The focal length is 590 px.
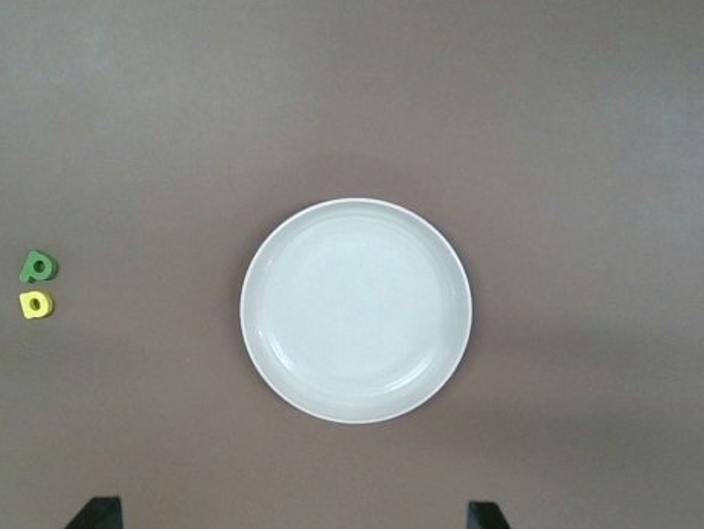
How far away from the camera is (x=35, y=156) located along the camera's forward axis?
0.517m

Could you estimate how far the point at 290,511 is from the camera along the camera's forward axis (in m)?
0.560

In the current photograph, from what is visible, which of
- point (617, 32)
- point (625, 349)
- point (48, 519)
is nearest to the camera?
point (617, 32)

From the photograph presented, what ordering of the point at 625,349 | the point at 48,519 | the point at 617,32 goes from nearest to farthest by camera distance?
the point at 617,32
the point at 625,349
the point at 48,519

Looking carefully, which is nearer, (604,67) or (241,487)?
(604,67)

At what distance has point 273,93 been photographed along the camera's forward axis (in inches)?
19.90

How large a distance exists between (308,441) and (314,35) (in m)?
0.360

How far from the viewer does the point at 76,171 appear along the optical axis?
51.8 cm

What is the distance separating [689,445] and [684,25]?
1.206 ft

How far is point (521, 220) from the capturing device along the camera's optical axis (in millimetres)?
516

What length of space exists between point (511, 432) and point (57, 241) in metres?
0.451

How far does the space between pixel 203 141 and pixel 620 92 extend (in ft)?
1.157

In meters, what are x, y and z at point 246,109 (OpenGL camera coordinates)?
(-0.090, 0.132, -0.508)

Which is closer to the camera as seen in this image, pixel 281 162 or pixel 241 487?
pixel 281 162

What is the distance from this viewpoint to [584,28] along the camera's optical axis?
0.493 m

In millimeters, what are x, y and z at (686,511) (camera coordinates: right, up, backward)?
(318, -235, -549)

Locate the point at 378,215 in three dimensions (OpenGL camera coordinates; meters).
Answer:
(0.022, 0.041, -0.505)

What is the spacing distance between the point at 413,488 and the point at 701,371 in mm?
284

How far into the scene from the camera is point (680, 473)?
54.4 centimetres

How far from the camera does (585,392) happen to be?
1.758 ft

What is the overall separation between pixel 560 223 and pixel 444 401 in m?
0.189

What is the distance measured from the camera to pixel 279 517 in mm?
562

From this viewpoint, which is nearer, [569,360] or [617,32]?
[617,32]
